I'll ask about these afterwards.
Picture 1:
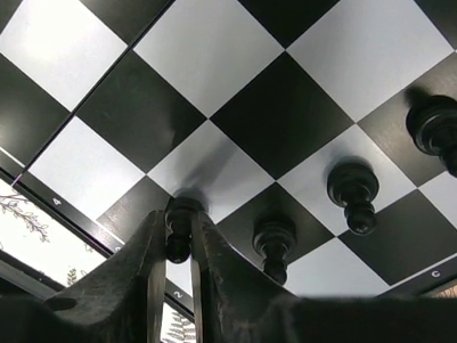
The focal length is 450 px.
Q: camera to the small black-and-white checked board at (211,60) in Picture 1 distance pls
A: around 13.1 cm
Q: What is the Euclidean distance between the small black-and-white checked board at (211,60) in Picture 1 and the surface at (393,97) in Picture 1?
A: around 5.4 cm
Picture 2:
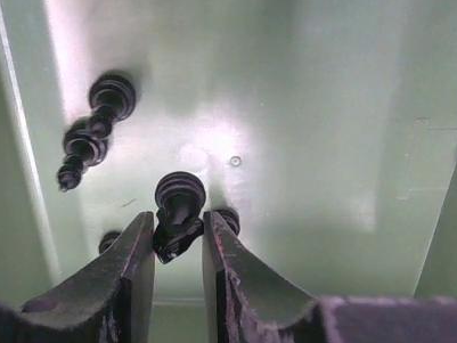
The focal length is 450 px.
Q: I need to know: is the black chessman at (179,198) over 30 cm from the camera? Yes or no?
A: no
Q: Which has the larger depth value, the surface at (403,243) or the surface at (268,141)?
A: the surface at (403,243)
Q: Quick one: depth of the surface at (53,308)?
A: around 7.0 cm
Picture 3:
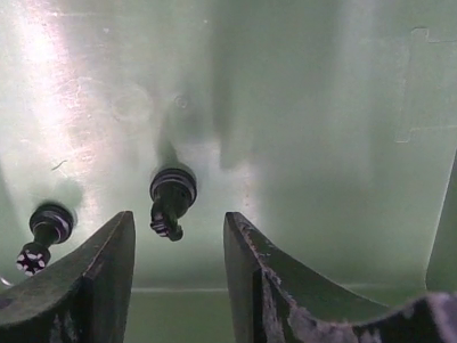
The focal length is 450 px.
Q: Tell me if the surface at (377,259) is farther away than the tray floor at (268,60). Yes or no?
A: yes
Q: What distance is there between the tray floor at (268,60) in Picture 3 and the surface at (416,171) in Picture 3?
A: around 7.0 cm
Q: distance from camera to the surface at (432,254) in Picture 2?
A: around 22.6 cm
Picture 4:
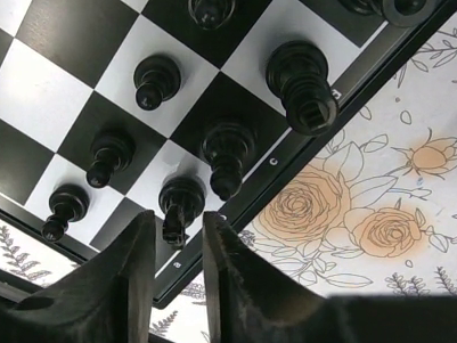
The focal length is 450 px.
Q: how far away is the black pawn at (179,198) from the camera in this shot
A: around 16.4 cm
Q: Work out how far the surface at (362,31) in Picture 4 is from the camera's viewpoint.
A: around 14.2 cm
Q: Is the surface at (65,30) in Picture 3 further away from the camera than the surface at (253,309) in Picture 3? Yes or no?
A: yes
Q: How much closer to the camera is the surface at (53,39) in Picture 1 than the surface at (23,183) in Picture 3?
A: 3.9 cm
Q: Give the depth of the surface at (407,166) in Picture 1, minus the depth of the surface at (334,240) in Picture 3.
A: -4.1 cm
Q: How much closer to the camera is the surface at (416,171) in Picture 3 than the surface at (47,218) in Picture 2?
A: 4.2 cm
